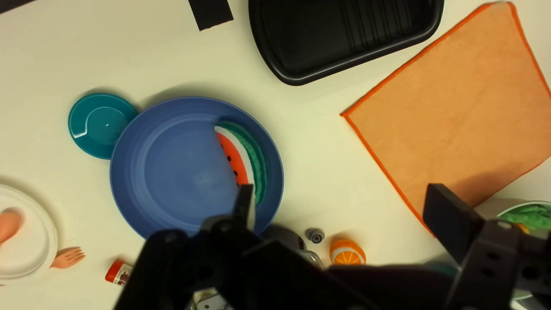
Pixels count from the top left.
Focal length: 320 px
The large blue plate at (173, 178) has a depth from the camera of 493 mm.
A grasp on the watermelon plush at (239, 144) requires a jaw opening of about 49 mm.
